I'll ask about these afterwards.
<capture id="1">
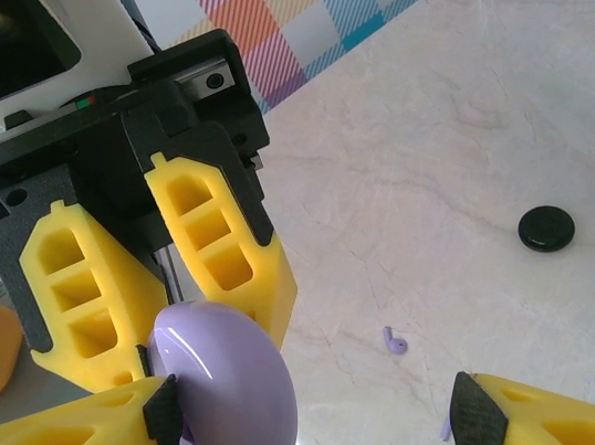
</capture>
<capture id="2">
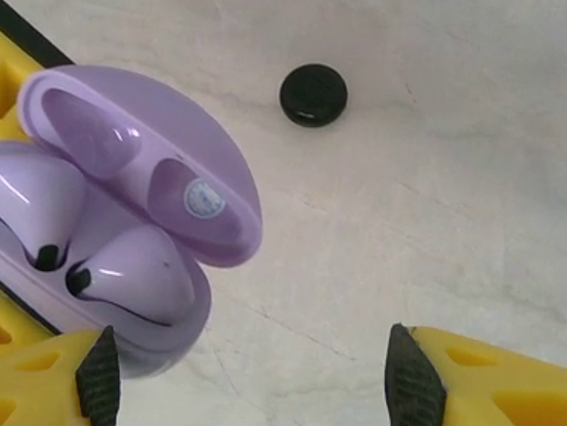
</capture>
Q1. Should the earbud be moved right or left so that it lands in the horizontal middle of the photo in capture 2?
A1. Right

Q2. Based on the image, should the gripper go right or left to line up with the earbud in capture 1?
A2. Right

